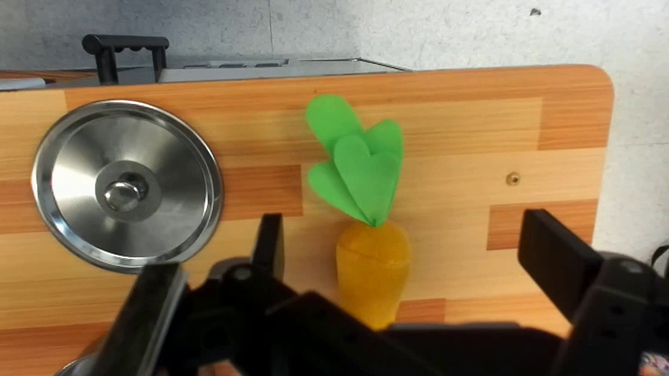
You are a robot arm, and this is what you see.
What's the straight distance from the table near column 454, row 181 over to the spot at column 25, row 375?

28.7cm

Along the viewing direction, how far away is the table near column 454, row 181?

24.8cm

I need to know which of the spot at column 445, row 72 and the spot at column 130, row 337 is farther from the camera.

the spot at column 445, row 72

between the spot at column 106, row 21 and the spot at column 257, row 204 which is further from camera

the spot at column 106, row 21

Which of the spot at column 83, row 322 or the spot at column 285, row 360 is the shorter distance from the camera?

the spot at column 285, row 360

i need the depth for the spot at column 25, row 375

27.2cm

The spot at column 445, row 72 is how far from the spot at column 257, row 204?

12.6cm

